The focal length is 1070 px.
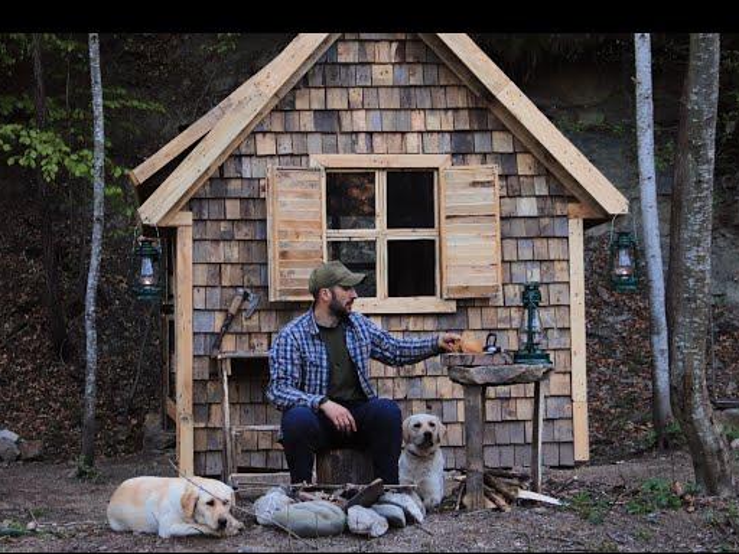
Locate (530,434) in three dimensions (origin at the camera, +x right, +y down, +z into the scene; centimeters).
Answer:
(130, 128, 869)

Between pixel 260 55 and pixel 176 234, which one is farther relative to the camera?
pixel 260 55

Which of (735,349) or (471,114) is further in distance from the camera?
(735,349)

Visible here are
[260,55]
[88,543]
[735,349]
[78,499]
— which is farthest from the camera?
[260,55]

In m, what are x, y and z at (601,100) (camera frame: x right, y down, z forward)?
(3.43, -2.62, 16.02)

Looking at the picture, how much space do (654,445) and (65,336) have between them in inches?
314

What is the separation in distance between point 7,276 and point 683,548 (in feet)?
39.4

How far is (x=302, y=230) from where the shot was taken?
8.34 meters

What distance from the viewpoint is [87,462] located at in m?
9.90

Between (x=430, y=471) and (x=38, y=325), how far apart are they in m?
9.60

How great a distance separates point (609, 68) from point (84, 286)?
832 centimetres

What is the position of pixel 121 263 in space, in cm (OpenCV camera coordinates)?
(-371, -21, 1599)

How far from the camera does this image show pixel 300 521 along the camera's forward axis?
554 cm

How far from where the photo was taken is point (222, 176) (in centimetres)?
849

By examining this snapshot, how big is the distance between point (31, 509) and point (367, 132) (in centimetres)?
393

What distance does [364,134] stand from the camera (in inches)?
342

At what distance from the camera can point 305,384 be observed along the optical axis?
6.52 metres

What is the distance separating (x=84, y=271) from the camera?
1499 cm

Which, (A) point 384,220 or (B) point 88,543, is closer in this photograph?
(B) point 88,543

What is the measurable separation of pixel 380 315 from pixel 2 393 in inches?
277

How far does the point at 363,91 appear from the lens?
28.6 ft

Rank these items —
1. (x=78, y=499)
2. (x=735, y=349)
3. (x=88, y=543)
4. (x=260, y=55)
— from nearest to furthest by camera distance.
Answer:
(x=88, y=543) → (x=78, y=499) → (x=735, y=349) → (x=260, y=55)

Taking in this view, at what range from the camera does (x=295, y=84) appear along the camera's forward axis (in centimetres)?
859
